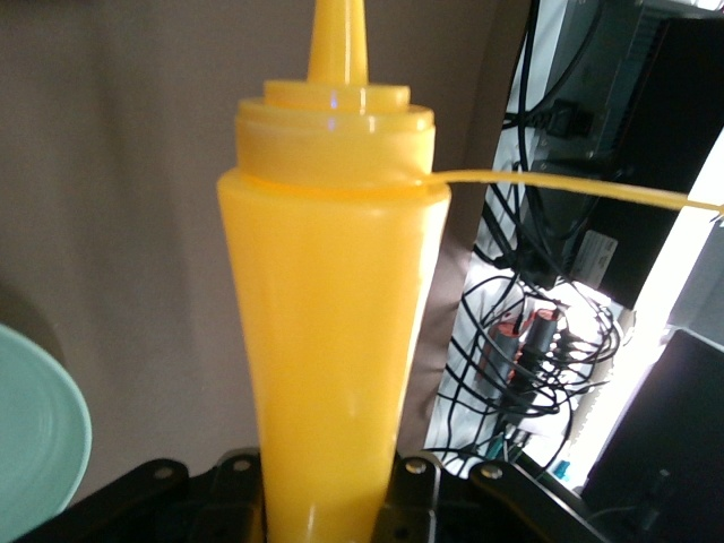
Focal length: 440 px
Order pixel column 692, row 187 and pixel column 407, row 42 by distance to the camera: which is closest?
The nearer one is pixel column 407, row 42.

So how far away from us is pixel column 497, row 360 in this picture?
51.4 cm, roughly.

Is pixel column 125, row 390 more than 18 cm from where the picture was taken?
Yes.

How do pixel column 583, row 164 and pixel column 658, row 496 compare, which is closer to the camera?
Pixel column 583, row 164.

